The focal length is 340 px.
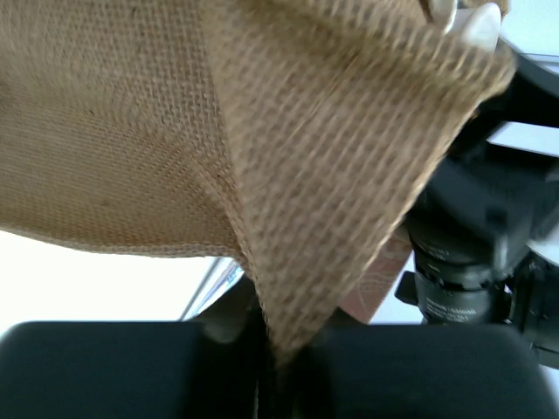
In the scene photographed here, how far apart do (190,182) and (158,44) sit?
0.133ft

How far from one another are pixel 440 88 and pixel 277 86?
34 mm

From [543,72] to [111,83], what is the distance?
202 millimetres

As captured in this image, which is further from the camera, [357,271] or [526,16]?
[526,16]

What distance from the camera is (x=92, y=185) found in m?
0.114

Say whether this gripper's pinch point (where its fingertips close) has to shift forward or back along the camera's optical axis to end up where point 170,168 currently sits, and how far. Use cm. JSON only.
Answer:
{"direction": "back", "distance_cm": 4.1}

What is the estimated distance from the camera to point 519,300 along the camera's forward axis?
0.203 m

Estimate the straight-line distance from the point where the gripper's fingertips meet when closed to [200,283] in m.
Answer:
0.360

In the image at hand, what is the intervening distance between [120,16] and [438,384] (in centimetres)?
11.6

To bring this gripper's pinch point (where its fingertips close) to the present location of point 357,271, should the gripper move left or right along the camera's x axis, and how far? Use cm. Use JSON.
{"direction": "right", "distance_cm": 1.7}

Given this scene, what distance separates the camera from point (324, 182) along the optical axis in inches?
2.83

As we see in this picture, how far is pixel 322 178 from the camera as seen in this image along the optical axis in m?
0.072

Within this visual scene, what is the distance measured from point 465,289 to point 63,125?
8.70 inches

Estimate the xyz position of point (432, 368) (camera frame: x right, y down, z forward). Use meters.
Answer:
(0.014, 0.014, 0.031)

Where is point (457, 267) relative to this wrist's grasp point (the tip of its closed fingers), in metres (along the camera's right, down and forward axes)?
(0.103, 0.012, 0.045)

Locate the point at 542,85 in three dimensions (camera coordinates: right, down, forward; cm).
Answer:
(13.1, -6.3, 16.8)

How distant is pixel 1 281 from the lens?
10.11 inches

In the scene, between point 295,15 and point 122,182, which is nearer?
point 295,15

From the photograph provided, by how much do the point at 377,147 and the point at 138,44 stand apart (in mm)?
75

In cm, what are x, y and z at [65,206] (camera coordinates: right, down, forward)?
(-7.3, -0.2, 11.4)

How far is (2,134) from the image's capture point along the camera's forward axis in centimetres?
12.0

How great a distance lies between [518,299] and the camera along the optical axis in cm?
20.3

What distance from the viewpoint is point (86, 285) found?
0.323 meters

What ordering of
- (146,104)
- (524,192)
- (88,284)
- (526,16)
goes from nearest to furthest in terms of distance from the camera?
(146,104), (524,192), (88,284), (526,16)

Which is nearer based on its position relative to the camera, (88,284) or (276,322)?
(276,322)

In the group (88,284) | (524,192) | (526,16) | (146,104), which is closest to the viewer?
(146,104)

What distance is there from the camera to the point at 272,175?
0.075 metres
